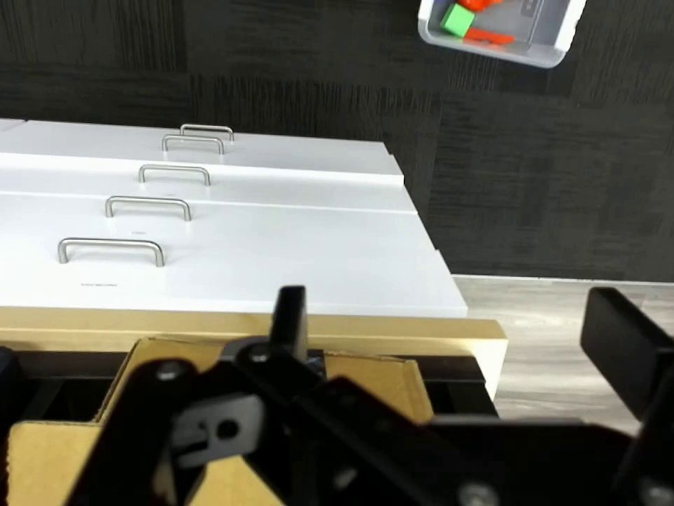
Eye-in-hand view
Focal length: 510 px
Compute the depth of the grey tray at (510,31) in camera coordinates. Use a full sentence. Relative to the camera, the grey tray at (510,31) sits at a depth of 4 ft.
Which of the surface at (128,190) or the surface at (160,79) is the shorter distance from the camera? Use a full sentence. From the camera's viewpoint, the closer of the surface at (128,190) and the surface at (160,79) is the surface at (128,190).
The grey tray at (510,31) from the surface at (8,308), distance? Use a full sentence. Between the grey tray at (510,31) and the surface at (8,308), the distance is 4 ft.
Is the surface at (479,152) or the surface at (196,375) the nearer one? Use a full sentence. Between the surface at (479,152) and the surface at (196,375), the one closer to the camera is the surface at (196,375).
